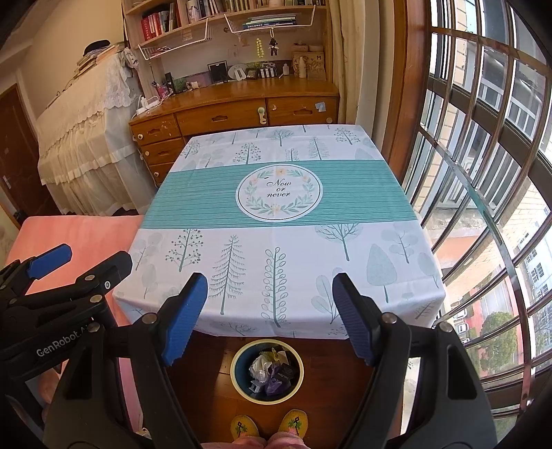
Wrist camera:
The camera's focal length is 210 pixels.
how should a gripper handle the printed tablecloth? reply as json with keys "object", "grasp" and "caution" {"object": "printed tablecloth", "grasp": "pinch the hanging front edge lightly", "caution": "lift slowly so the fabric doesn't snag or tear"}
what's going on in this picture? a gripper with black and blue fingers faces a cloth-covered table in a room with a wooden drawer unit at the back and a large barred window on the right.
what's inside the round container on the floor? crumpled plastic bags
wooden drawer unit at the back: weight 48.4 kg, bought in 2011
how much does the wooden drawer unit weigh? the wooden drawer unit weighs 48.4 kg.
What's the distance from my viewpoint to the point at 272,157? Measure in centimetres. 64.6 cm
